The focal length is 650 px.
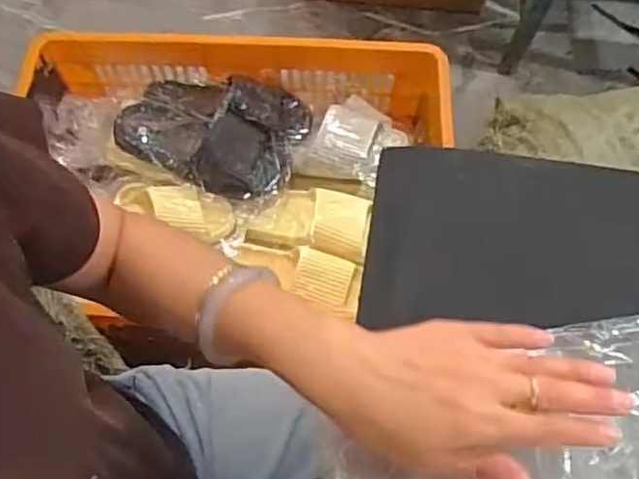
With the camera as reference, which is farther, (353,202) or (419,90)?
(419,90)

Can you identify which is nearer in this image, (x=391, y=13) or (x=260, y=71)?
(x=260, y=71)

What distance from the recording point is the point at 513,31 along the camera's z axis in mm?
1613

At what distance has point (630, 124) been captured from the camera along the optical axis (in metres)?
0.924

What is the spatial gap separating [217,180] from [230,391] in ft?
1.344

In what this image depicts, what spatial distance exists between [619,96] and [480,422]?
0.813 meters

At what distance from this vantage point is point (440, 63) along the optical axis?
1.058 metres

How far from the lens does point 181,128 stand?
3.307 ft

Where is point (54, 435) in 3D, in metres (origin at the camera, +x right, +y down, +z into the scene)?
(-0.122, 0.090, 0.299)

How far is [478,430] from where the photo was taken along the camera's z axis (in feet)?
1.087

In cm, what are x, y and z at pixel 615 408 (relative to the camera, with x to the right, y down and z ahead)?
(15.9, 9.1, 34.8)

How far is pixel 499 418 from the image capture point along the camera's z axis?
33.4 cm

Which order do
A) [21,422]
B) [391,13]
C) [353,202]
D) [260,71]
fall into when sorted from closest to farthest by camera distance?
[21,422] < [353,202] < [260,71] < [391,13]

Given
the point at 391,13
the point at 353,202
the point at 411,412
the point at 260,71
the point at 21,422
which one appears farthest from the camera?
the point at 391,13

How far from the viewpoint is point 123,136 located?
3.312ft

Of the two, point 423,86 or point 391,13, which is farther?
point 391,13

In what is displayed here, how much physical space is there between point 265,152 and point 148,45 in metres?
0.275

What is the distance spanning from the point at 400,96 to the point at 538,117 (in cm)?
23.9

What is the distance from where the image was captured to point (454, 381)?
1.104ft

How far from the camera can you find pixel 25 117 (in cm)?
40.2

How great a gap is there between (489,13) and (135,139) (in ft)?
3.604

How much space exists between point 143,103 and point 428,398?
85.2cm

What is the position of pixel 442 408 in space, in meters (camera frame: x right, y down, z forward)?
(0.063, 0.086, 0.331)
